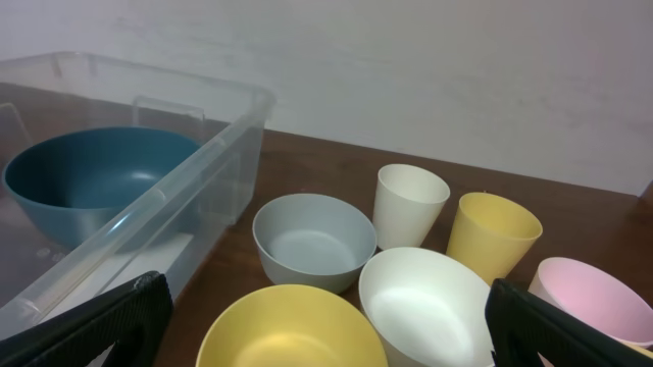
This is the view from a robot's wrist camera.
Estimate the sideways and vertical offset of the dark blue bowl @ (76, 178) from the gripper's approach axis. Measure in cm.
left 26.5 cm, down 7.1 cm
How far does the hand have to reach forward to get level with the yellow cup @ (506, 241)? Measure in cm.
around 17.2 cm
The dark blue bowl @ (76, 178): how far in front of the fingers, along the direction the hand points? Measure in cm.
around 24.5 cm
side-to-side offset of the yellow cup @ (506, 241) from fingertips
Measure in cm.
right 16.1 cm
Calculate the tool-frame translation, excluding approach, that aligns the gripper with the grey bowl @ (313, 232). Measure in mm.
left 13 mm, down 140 mm
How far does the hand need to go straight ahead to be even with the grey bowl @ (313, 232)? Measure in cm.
around 25.0 cm
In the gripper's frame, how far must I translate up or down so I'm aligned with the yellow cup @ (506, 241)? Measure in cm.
down 9.7 cm
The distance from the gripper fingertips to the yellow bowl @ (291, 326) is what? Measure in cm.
around 18.8 cm
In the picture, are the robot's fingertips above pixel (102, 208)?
no
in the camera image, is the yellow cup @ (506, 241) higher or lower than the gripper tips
higher
